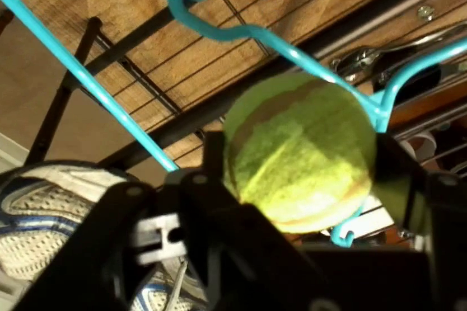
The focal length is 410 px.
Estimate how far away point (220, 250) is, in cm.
9.7
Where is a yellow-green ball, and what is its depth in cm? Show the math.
Pixel: (299, 147)
Opposite edges: (299, 73), (299, 232)
Apparent size = 232 - 73 = 159 px
Actual size ≈ 6.0 cm
Depth = focal length × actual size / apparent size = 410 × 6.0 / 159 = 15.5 cm
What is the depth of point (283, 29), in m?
0.565
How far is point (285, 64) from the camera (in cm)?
22.7
